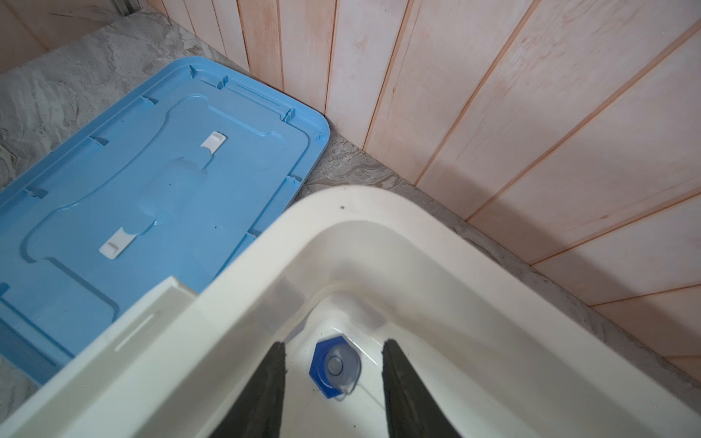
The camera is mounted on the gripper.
[request] Going by the picture, should the white bin at (x=507, y=345) be shifted left or right to make it more off-centre?
[reply] Right.
[request] For someone standing behind the camera and looking the same way, is the blue lid at (x=132, y=180) to their right or left?
[reply] Left.
